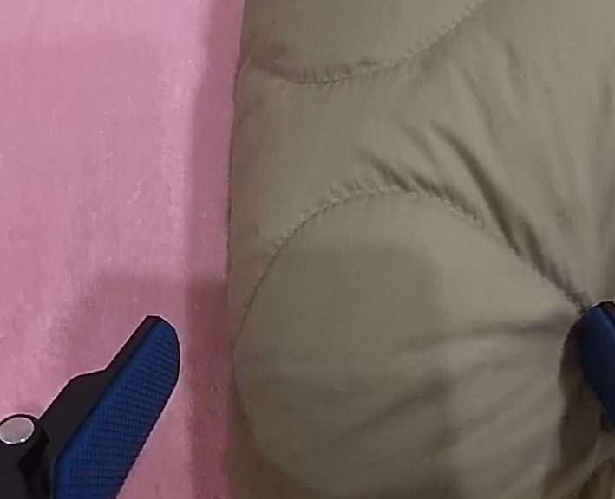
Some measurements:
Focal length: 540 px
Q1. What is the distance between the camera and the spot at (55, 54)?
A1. approx. 213mm

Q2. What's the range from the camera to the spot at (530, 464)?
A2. approx. 97mm

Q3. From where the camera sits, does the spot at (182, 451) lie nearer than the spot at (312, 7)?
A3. no

